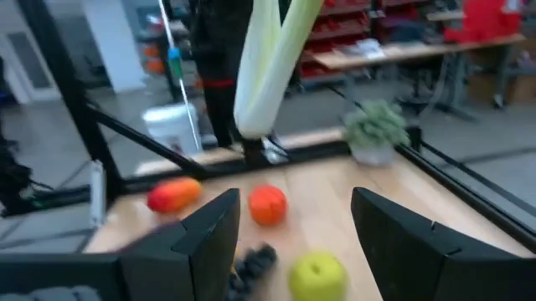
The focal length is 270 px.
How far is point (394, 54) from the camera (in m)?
2.355
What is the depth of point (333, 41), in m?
3.708
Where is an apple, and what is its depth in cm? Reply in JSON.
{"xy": [316, 279], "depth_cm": 32.2}
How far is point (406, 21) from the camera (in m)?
3.845
